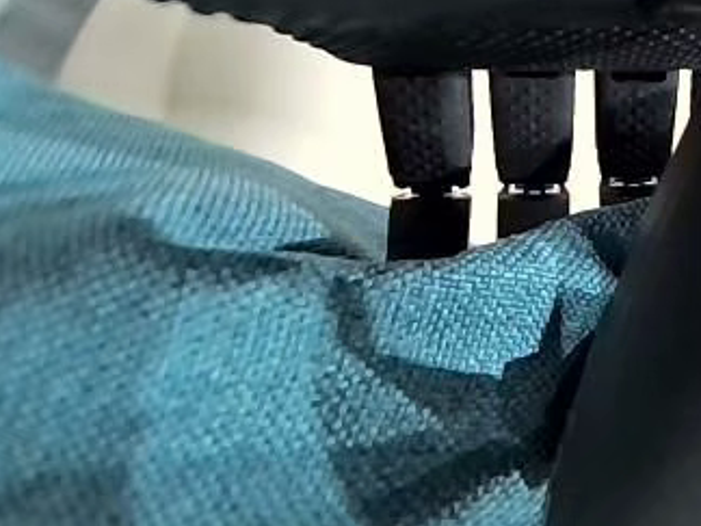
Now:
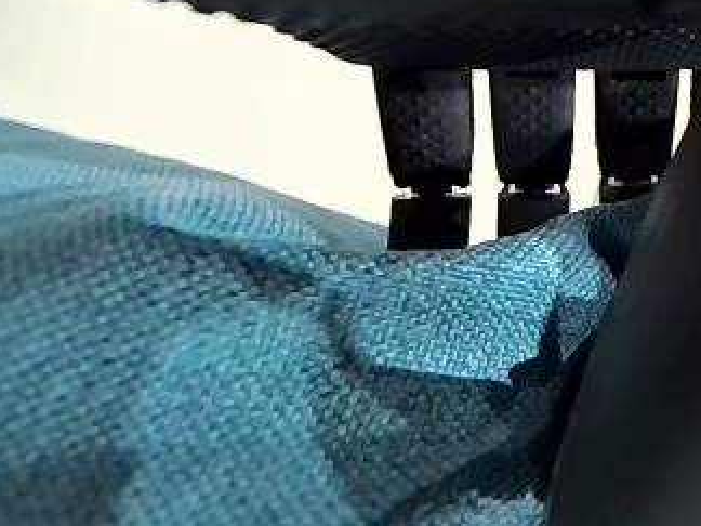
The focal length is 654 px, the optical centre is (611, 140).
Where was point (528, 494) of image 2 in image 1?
moved
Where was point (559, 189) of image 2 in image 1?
on the gripper
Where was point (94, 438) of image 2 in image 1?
moved
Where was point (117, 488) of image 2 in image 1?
moved
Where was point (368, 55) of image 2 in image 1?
on the gripper
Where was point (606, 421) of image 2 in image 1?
on the gripper
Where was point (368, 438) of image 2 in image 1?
moved
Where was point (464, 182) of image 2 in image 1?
on the gripper
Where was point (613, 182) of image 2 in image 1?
on the gripper
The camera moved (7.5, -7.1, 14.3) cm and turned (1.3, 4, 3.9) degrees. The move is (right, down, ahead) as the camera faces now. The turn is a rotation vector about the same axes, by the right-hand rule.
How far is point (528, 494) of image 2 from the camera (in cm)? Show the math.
In image 1: it moved, so can't triangulate
Depth by eye ≈ 8.1 cm
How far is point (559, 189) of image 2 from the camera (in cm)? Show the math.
In image 1: it moves with the camera, so can't triangulate
Depth by eye ≈ 15.7 cm
